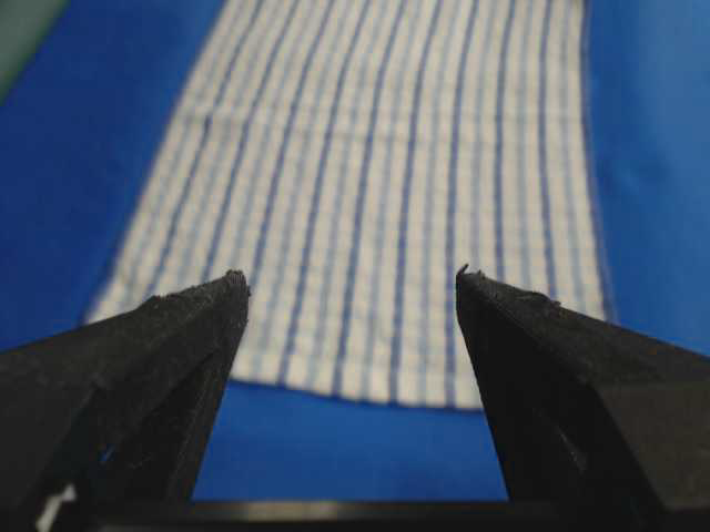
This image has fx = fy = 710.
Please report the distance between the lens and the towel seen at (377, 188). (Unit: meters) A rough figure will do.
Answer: 0.42m
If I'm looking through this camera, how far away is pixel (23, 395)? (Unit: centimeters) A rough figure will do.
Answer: 9cm
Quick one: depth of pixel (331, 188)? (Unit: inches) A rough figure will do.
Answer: 17in
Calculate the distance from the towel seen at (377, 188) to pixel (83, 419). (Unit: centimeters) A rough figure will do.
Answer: 34cm
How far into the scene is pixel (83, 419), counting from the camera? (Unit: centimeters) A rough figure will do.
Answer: 9cm
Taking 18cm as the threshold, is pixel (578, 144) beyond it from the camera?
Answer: Yes
